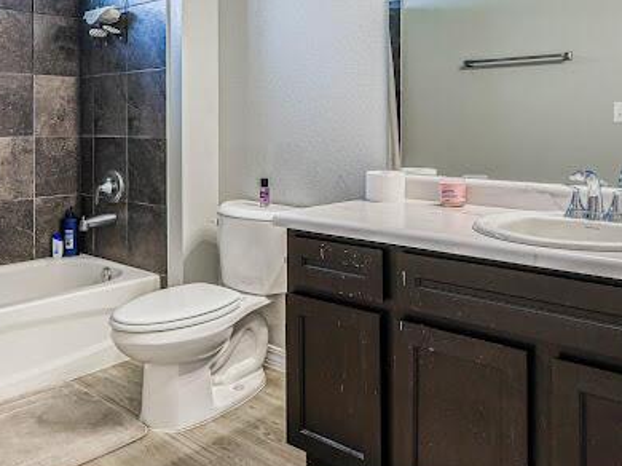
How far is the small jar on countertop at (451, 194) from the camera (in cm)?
210.9
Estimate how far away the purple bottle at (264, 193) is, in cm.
265.4
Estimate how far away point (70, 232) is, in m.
3.338
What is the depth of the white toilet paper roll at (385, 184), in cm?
223.0
